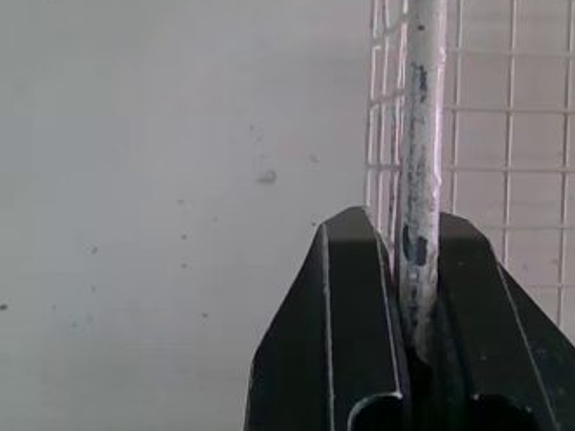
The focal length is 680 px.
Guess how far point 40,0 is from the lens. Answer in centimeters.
17.1 centimeters, roughly.
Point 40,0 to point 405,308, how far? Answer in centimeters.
~13.8 centimeters
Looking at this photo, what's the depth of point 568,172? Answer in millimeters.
169 millimeters, roughly.
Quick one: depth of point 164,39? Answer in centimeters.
Maybe 17.1 centimeters.
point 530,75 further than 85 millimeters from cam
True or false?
true
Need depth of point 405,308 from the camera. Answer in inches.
That's 2.9 inches.
